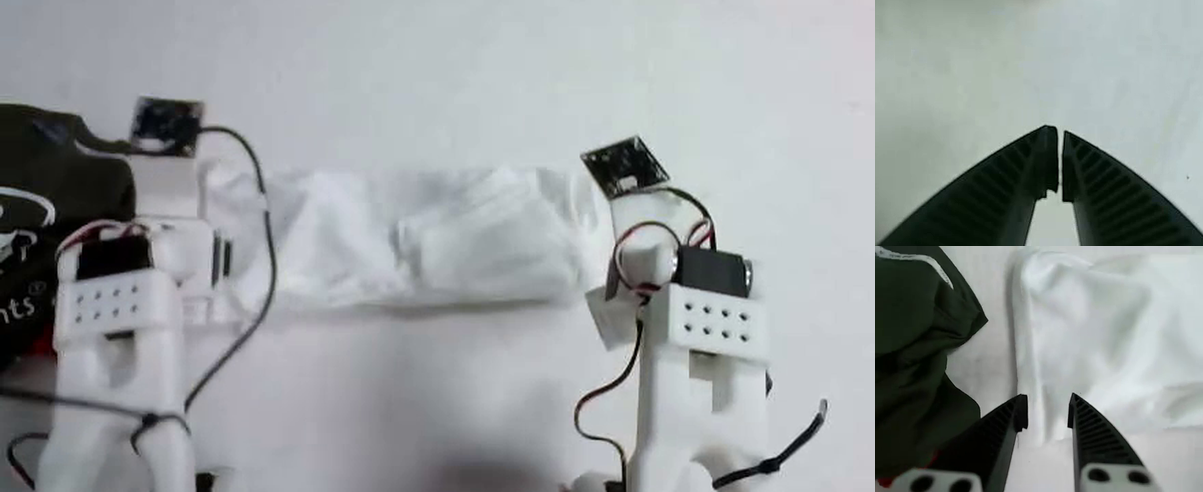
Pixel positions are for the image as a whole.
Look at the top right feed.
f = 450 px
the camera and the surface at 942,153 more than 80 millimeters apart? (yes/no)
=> yes
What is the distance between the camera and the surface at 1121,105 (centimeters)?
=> 18.9 centimeters
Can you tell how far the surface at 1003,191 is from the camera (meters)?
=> 0.106 meters
